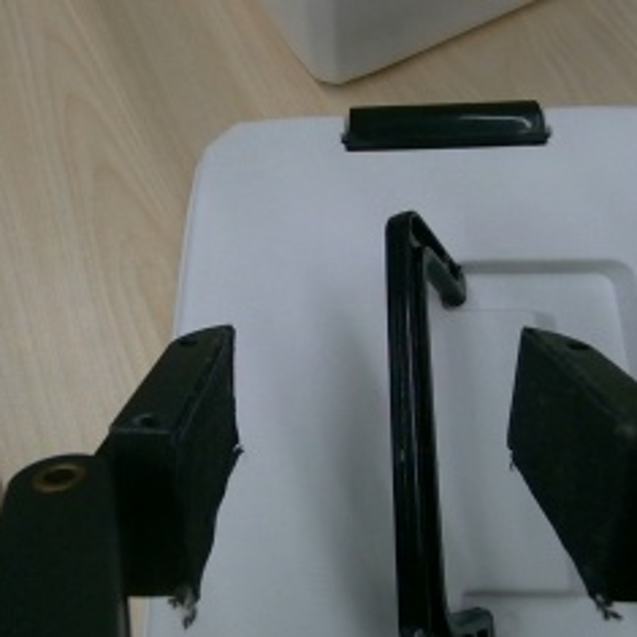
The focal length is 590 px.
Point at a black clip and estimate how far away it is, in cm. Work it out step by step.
Position in the image: (445, 126)
Opposite edges: (345, 130), (545, 122)
Apparent span = √((545 - 345)² + (130 - 122)²) = 200 px
Physical span ≈ 7.1 cm
Distance = focal length × physical span / apparent span = 590 × 7.1 / 200 = 20.9 cm
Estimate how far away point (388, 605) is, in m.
0.165
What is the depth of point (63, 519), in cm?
6.5
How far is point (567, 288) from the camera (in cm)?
19.6
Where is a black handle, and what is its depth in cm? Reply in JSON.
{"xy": [413, 407], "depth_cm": 13.4}
